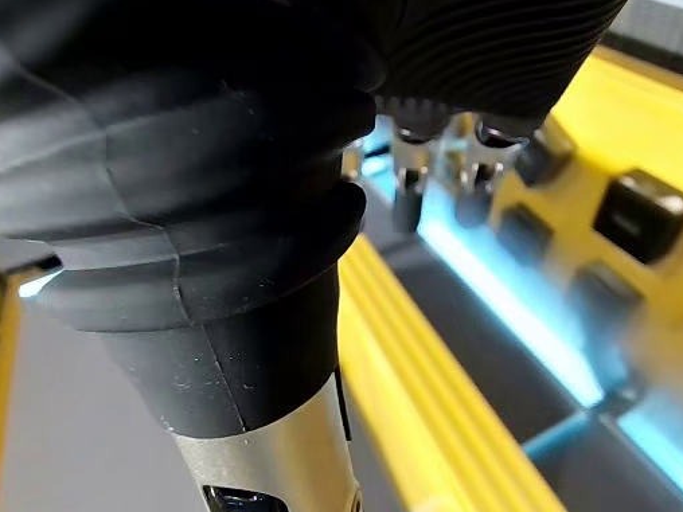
What is the distance between the camera and the spot at column 151, row 212 (millimeters)? No need to be exact. 62 mm
So how far away from us is the spot at column 322, row 375 in this picture (millimeters)? No need to be exact. 95 mm
what depth is the spot at column 227, row 504 at
In millimeters, please. No need to be exact. 90 mm
The spot at column 490, row 104 further away than the spot at column 217, row 348? True or false? True
How far is it from the spot at column 322, row 375 over to the spot at column 227, row 504 (millimeters)? No need to be exact. 35 mm
Can you tell how far the spot at column 203, row 339 is from the camera (millimeters)? No need to be exact. 75 mm
Looking at this photo, what's the depth of the spot at column 273, row 289 (millimeters)? No need to be exact. 70 mm
Length of the straight line joining the spot at column 203, row 339 and the spot at column 490, row 104 (millimeters)? No need to be exact. 92 mm
